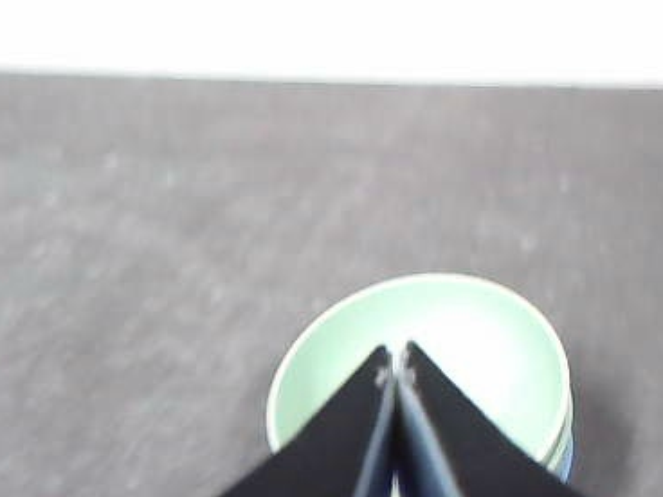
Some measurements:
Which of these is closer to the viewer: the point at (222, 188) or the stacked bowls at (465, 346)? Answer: stacked bowls at (465, 346)
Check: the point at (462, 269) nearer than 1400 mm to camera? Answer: yes
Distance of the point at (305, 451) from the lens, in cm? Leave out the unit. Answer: 9.5
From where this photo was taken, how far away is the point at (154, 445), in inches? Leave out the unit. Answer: 18.9
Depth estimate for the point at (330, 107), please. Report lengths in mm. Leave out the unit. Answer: 809
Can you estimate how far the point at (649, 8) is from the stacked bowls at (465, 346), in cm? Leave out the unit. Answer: 43.6
